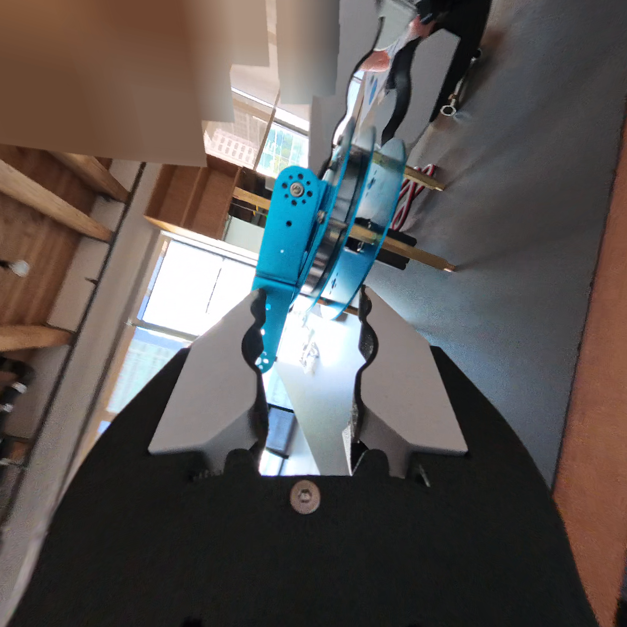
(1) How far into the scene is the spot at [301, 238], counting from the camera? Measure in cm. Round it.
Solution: 14 cm or so.
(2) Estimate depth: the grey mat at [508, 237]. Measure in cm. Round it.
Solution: Somewhere near 11 cm.
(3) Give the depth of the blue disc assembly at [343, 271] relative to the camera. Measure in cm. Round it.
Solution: Roughly 14 cm from the viewpoint.
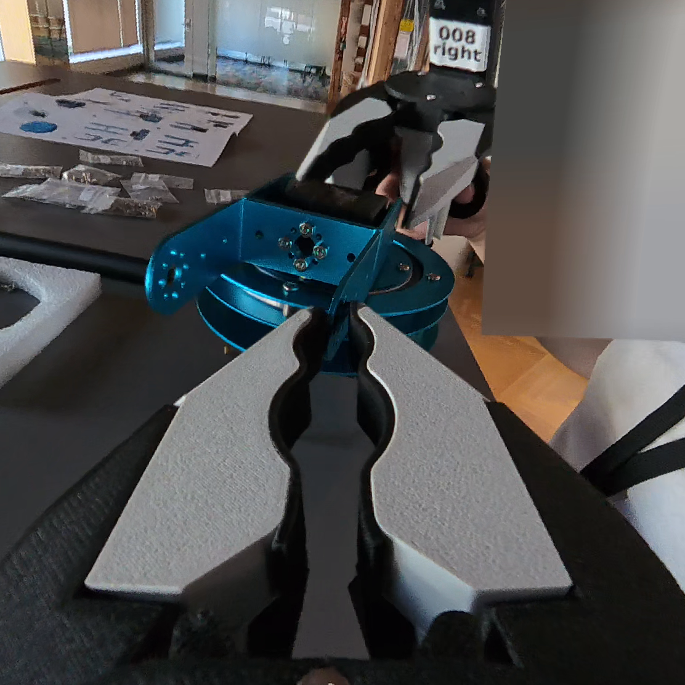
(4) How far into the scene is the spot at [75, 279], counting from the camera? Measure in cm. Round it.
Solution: 30 cm or so.
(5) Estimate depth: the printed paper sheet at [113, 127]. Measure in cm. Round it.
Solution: Somewhere near 67 cm.
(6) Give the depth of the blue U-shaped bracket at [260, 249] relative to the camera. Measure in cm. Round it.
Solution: Roughly 19 cm from the viewpoint.
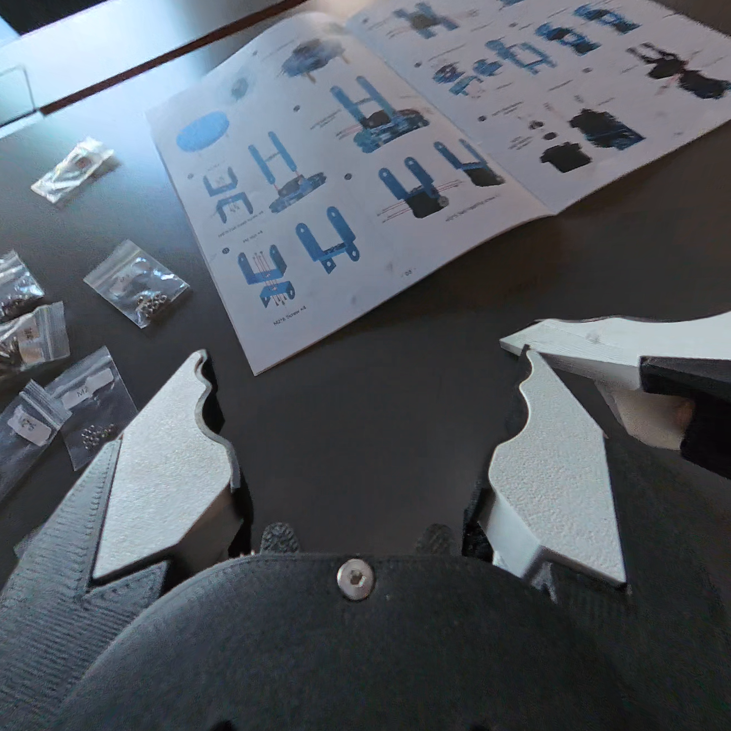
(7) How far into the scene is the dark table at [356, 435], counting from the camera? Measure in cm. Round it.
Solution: 16 cm or so.
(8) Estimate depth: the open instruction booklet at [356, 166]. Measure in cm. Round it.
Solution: Somewhere near 21 cm.
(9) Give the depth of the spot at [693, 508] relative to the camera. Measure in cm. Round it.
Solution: Roughly 13 cm from the viewpoint.
